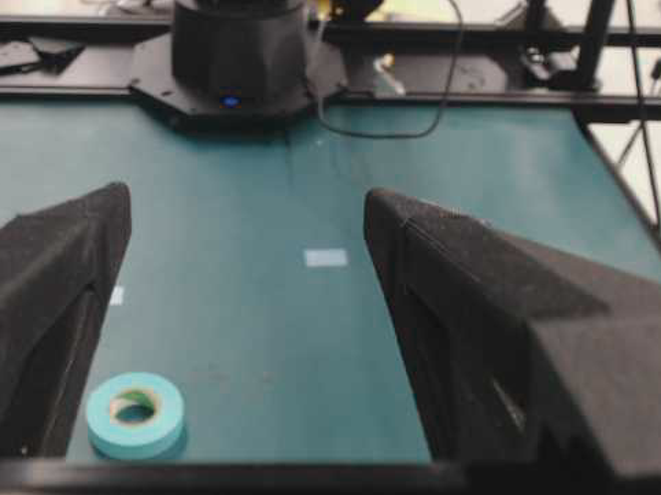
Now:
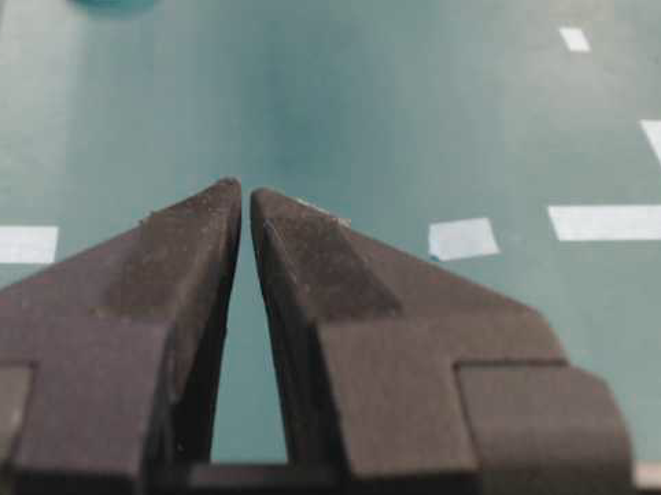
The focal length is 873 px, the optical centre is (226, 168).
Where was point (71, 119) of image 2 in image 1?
out of view
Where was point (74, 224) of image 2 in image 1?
out of view
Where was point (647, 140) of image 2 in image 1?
out of view
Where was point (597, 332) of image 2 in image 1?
out of view
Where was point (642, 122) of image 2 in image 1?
out of view
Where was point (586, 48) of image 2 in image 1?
out of view
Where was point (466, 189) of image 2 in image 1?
out of view
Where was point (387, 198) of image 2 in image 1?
out of view
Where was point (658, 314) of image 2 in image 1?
out of view
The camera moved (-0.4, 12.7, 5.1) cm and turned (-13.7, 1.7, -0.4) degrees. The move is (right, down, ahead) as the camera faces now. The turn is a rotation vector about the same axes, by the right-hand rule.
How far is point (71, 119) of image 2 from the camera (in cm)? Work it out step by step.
Same point in image 1: out of view, so can't triangulate
Depth by eye ~ 37.6 cm
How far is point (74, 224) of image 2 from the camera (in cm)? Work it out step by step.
Same point in image 1: out of view, so can't triangulate
Depth by eye ~ 33.5 cm
